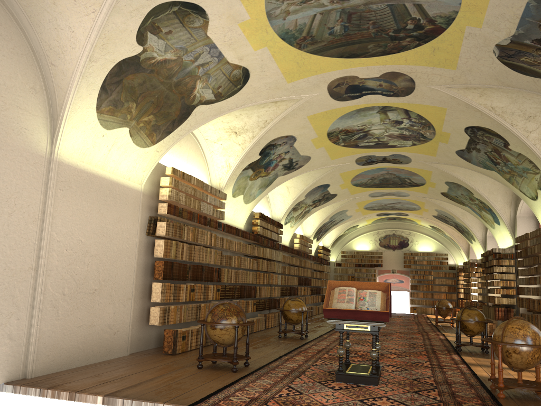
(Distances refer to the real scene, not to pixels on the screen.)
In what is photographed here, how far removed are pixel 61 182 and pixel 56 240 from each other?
1.13 m

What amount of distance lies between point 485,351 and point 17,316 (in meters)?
13.0

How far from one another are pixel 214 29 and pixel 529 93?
26.4 ft

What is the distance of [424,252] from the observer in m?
38.3

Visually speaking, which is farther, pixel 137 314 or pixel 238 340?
pixel 137 314

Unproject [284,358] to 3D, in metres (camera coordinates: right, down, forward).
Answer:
(0.35, 3.65, 11.75)

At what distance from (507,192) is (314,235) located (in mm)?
13851

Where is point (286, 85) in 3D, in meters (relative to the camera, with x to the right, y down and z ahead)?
(0.42, -3.43, 12.70)

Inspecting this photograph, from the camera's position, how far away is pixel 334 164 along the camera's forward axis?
20.7 meters

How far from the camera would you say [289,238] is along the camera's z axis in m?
26.8

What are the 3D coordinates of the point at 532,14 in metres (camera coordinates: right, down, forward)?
(4.69, -3.54, 8.39)

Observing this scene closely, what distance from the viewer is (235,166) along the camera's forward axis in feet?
52.2

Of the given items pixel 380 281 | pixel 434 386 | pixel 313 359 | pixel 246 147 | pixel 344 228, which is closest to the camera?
pixel 434 386

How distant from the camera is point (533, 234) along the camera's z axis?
14.6 meters

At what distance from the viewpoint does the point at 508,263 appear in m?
20.4

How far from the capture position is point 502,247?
23.1 metres

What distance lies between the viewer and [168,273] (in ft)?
39.5

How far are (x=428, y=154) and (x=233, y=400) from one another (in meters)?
14.5

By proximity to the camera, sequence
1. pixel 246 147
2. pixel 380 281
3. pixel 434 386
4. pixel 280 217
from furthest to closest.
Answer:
pixel 380 281 > pixel 280 217 > pixel 246 147 > pixel 434 386

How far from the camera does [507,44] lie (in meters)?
9.59

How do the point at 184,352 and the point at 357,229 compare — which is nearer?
the point at 184,352

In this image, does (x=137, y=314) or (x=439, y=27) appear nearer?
(x=439, y=27)

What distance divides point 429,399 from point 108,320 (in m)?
6.91
